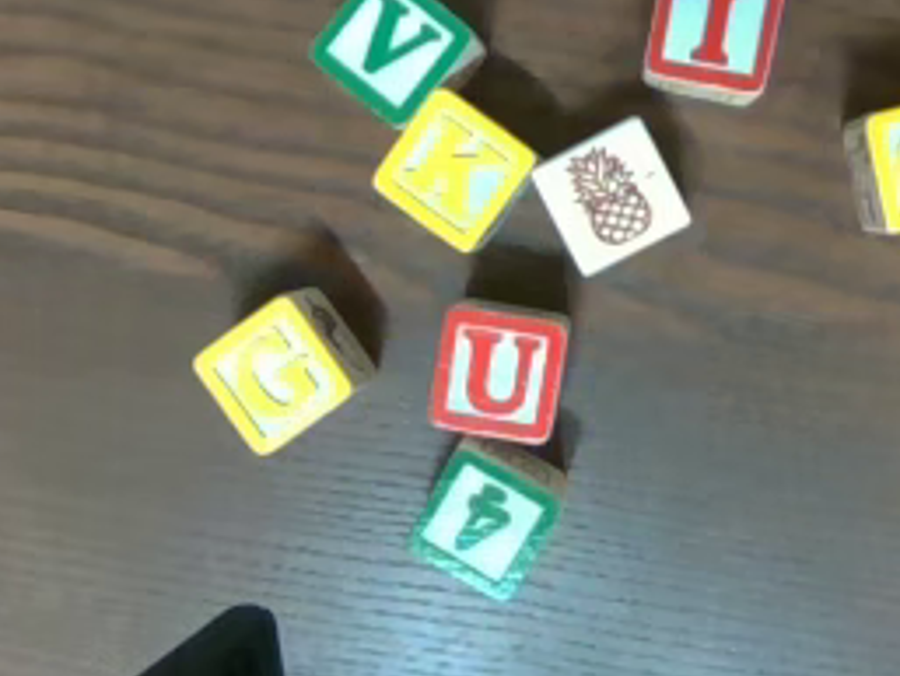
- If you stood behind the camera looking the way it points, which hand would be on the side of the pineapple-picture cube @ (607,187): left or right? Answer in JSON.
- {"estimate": "right"}
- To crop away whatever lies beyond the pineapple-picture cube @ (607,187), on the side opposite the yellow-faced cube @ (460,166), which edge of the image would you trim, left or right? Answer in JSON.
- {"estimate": "right"}
